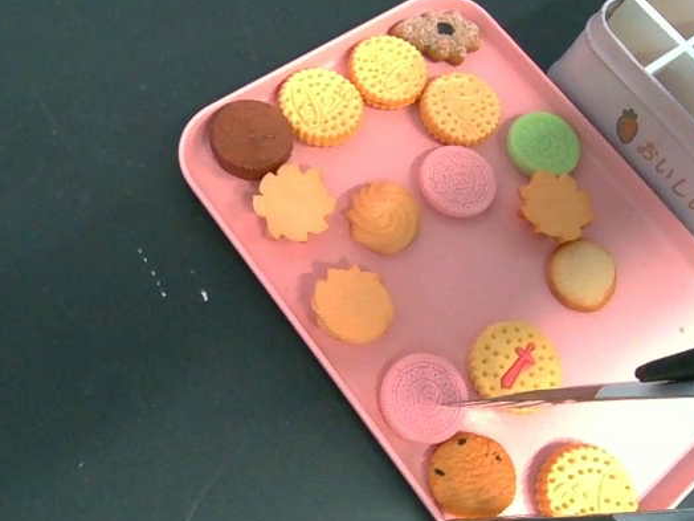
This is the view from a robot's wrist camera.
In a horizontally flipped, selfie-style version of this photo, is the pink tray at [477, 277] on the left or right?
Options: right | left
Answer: left
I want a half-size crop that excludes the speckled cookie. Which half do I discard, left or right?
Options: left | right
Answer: right
